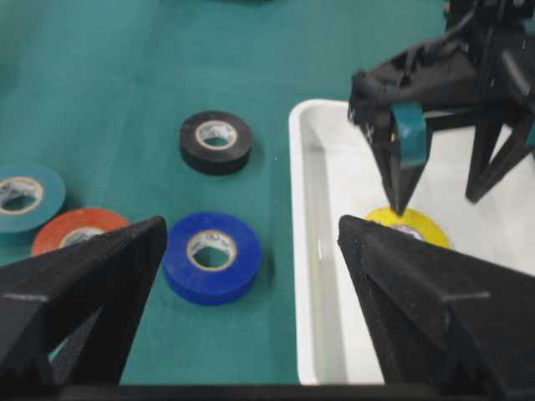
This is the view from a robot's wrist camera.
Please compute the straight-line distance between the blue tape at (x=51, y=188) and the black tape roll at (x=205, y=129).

Roughly 0.143 m in a straight line.

